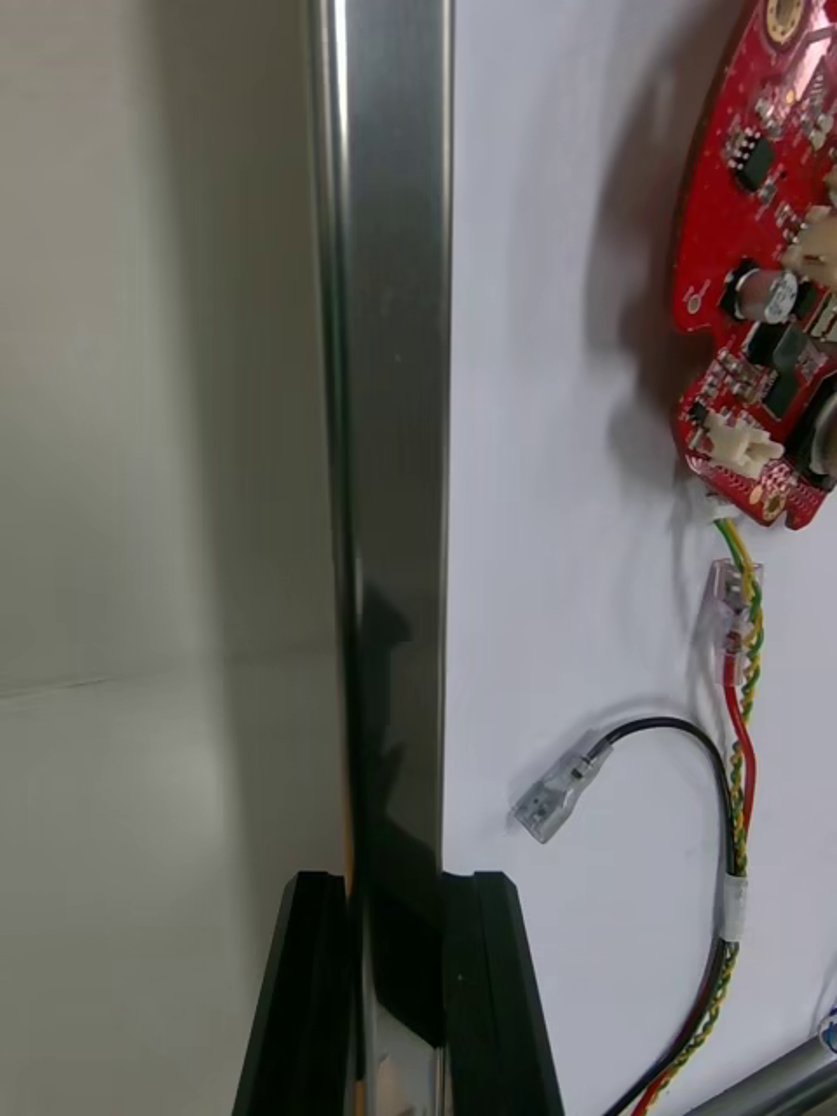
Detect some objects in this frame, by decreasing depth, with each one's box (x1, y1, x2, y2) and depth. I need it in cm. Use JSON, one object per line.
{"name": "wire cable with connectors", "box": [514, 717, 746, 1116], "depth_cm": 14.7}
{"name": "red circuit board", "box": [673, 0, 837, 528], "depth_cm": 10.4}

